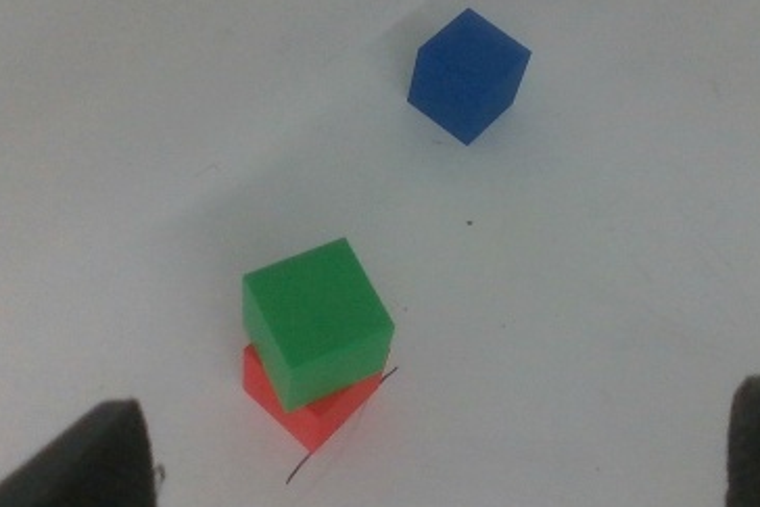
The green cube at (320,326) is at a depth of 40.8 centimetres.
The blue cube at (472,57) is approximately 6.8 centimetres in width.
